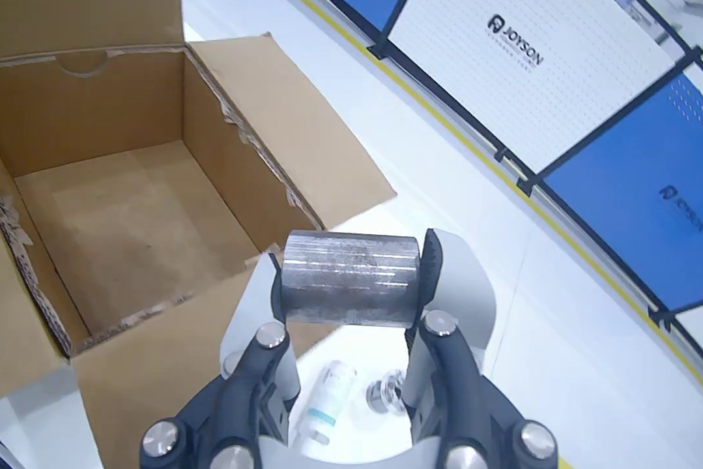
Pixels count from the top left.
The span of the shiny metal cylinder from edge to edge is thirty-three millimetres.
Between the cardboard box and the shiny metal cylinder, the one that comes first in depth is the shiny metal cylinder.
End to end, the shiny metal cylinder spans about forty-seven millimetres.
